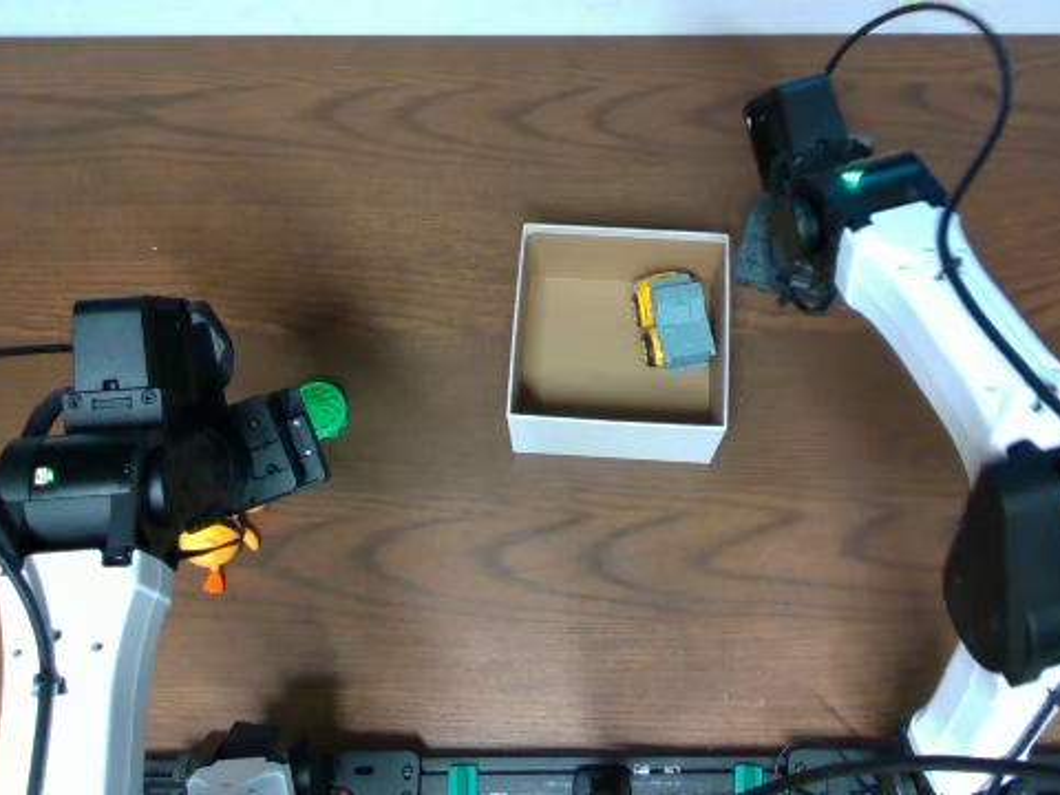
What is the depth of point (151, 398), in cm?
51.2
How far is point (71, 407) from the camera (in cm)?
51.1
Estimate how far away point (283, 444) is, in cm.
63.2
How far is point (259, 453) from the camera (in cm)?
63.3
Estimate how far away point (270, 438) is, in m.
0.633
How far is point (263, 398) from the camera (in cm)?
63.2
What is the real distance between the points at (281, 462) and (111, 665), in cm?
21.8
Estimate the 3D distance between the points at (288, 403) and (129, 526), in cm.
22.1
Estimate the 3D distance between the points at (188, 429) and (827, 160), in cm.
43.3
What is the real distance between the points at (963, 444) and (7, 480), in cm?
46.0
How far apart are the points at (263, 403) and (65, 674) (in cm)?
24.1
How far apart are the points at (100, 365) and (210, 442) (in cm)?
8.9
